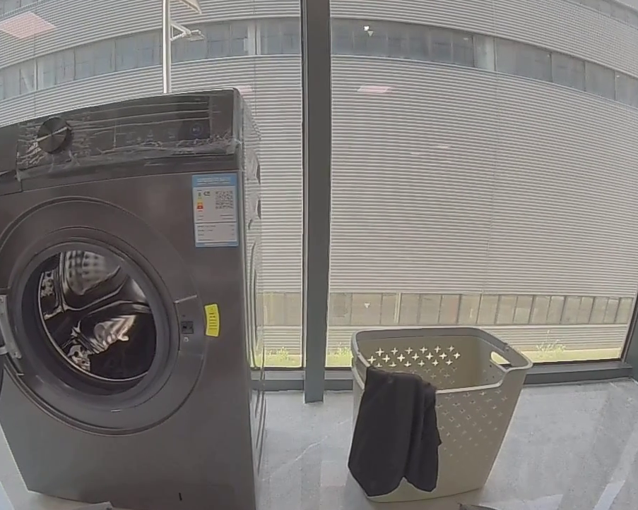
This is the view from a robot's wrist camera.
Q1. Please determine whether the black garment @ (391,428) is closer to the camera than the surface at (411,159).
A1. yes

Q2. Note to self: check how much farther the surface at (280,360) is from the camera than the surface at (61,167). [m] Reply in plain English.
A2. The camera's distance to the surface at (280,360) is greater than its distance to the surface at (61,167) by 0.738 meters.

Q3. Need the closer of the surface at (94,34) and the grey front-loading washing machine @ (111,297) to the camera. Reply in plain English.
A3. In this photo, of the surface at (94,34) and the grey front-loading washing machine @ (111,297), the one closer to the camera is the grey front-loading washing machine @ (111,297).

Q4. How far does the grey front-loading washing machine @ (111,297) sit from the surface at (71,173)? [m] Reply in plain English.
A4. The estimated distance from the grey front-loading washing machine @ (111,297) to the surface at (71,173) is 0.258 meters.

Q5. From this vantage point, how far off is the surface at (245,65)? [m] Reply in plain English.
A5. From the viewpoint of this photo, the surface at (245,65) is 1.129 meters away.

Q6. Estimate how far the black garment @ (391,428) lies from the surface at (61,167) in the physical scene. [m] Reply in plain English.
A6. The distance from the surface at (61,167) to the black garment @ (391,428) is 0.734 meters.

